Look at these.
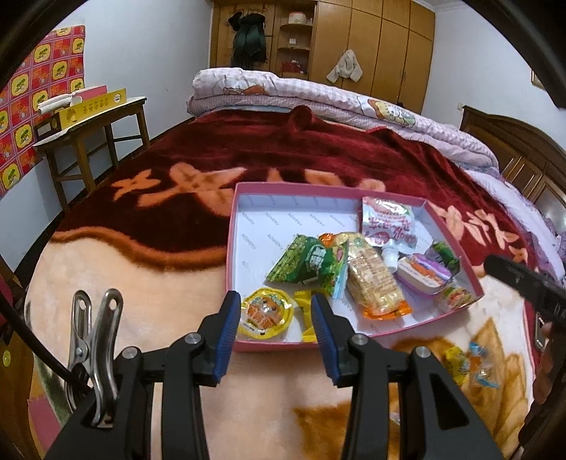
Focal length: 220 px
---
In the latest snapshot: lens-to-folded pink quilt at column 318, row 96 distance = 79.2 cm
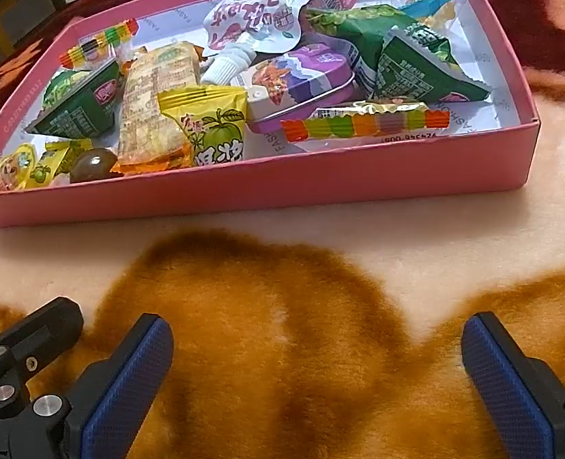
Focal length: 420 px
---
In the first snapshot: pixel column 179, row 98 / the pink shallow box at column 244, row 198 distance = 255.1 cm
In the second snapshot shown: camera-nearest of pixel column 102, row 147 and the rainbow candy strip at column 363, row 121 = the rainbow candy strip at column 363, row 121
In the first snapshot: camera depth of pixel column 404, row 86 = 187.4 cm
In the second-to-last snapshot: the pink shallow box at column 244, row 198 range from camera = 24.3 cm
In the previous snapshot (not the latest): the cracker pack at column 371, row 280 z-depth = 17.1 cm
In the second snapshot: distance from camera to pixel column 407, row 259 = 13.3 cm
